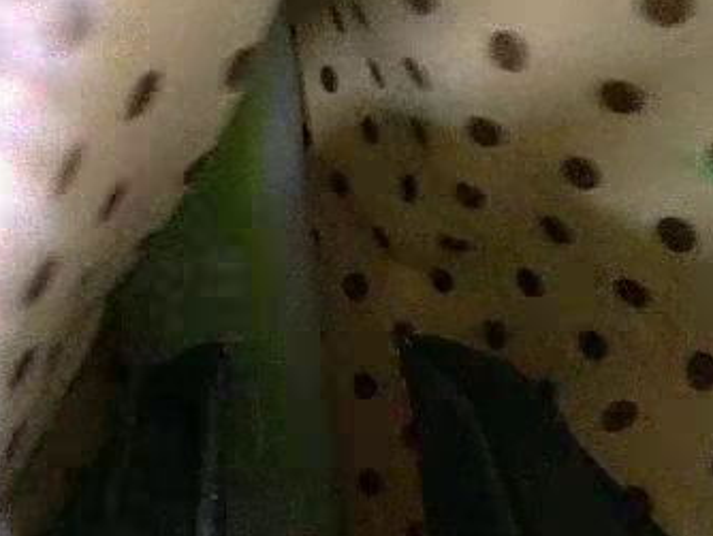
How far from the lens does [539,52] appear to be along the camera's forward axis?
0.081 m

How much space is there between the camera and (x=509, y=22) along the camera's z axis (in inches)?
3.15

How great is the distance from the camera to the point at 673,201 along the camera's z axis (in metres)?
0.083

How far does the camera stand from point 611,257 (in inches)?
3.49

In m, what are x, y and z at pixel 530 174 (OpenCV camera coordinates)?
(0.018, -0.010, 0.091)

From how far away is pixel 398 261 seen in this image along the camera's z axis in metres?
0.109

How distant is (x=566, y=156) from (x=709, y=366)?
25mm

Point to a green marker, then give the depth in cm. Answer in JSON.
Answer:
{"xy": [246, 242], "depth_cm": 10.0}

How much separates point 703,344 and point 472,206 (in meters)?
0.028

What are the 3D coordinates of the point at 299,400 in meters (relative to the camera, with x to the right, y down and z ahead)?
(-0.007, 0.016, 0.104)

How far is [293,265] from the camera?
10.4 cm

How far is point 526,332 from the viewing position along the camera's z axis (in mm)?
100

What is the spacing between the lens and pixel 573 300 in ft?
0.308

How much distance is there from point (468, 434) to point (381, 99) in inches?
1.56
